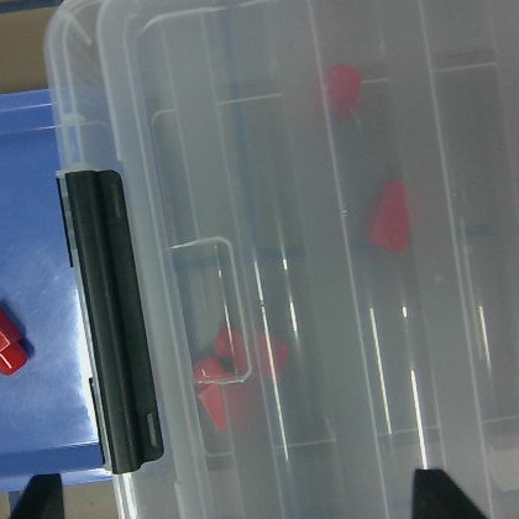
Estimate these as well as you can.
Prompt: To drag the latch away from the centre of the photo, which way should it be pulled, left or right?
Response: left

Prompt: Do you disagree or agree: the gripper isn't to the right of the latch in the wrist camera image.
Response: disagree

